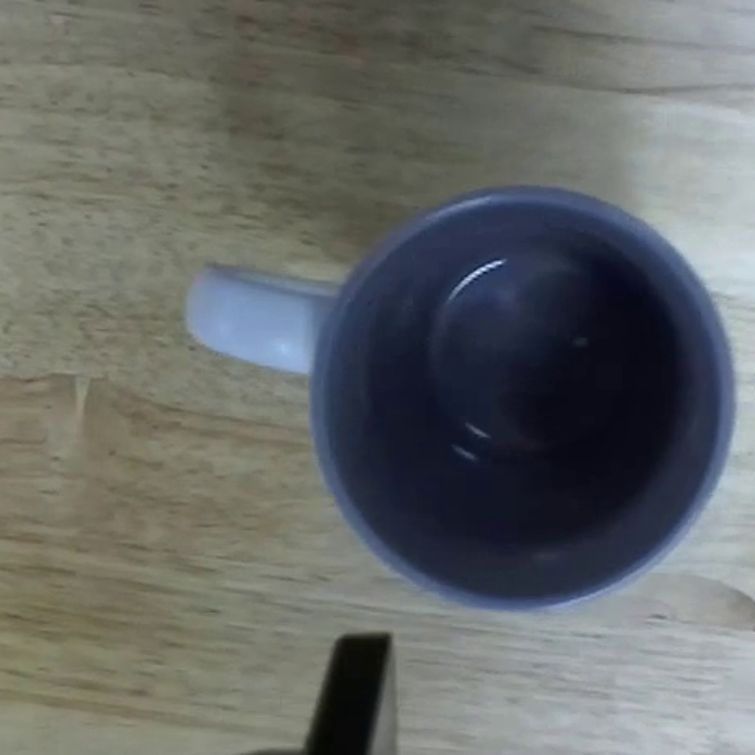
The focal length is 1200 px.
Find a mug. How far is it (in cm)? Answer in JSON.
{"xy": [510, 351], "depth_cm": 35.8}
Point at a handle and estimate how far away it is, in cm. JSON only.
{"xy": [254, 310], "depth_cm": 25.8}
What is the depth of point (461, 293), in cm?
35.5
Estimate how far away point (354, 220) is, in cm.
35.3
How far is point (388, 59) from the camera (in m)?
0.342
